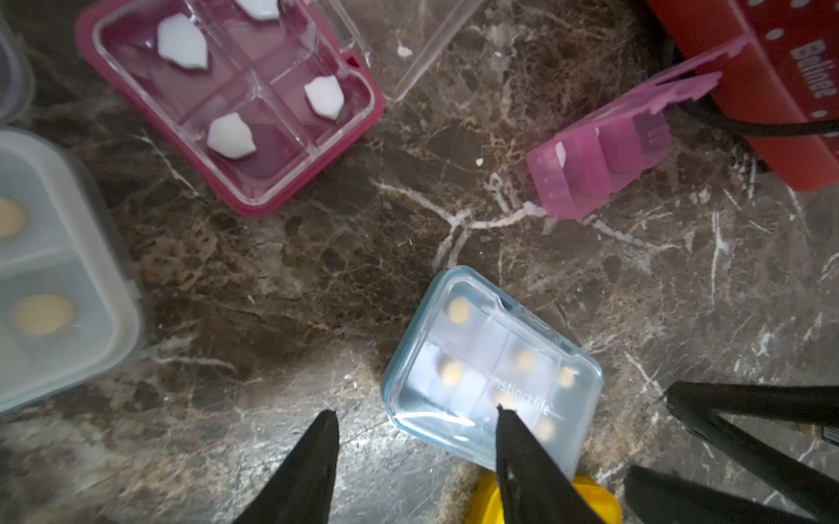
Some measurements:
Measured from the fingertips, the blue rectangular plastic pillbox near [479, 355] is 6.2 cm away.
